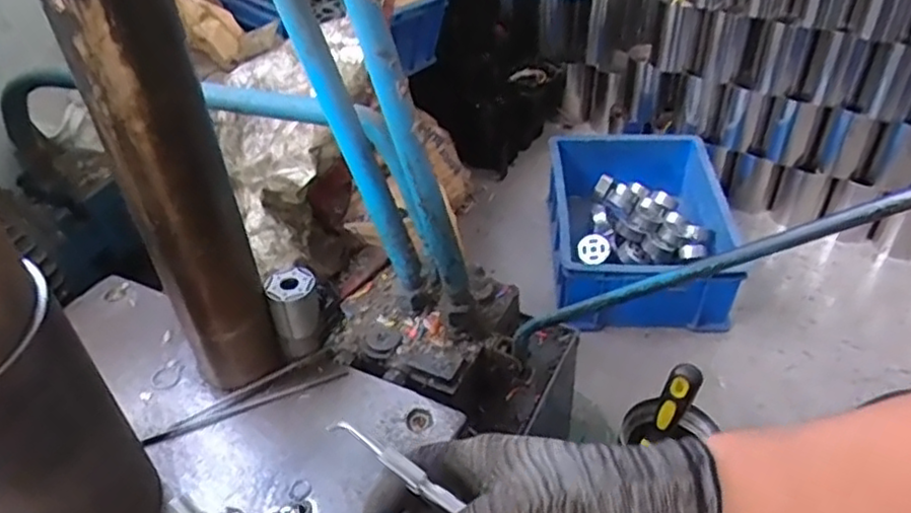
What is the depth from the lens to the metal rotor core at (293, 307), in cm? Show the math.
Edge pixels: (286, 268), (309, 354)
Actual size across the line of sight ≈ 7.0 cm
Size in pixels = √((309 − 286)² + (354 − 268)²) = 89 px
Focal length ≈ 690 px
Depth = focal length × actual size ÷ size in pixels = 690 × 7.0 ÷ 89 = 54.3 cm
